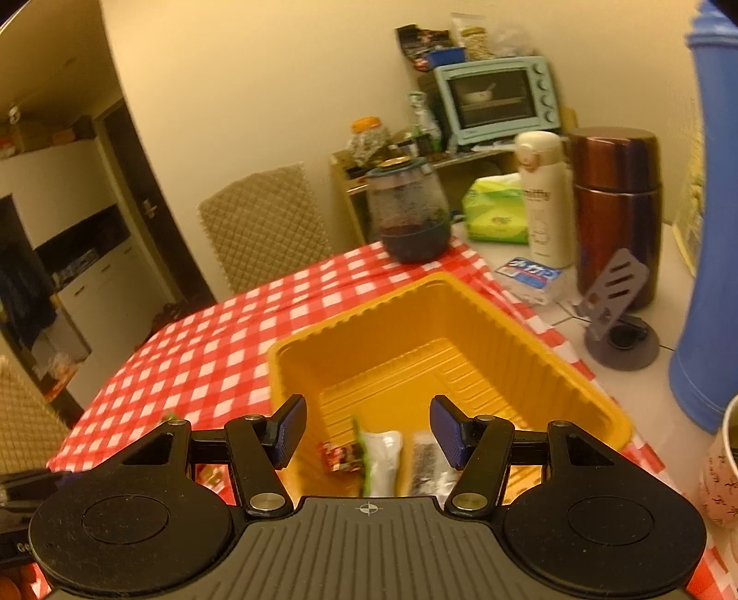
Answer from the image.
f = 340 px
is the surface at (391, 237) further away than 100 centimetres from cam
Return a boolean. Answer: false
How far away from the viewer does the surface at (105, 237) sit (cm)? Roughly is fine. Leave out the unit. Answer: 233
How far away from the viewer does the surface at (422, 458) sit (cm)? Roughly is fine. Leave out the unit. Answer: 25
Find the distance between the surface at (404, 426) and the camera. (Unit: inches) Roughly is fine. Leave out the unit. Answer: 12
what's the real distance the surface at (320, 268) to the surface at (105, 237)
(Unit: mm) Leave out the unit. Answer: 2827
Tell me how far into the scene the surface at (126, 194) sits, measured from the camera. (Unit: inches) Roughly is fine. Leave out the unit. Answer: 98
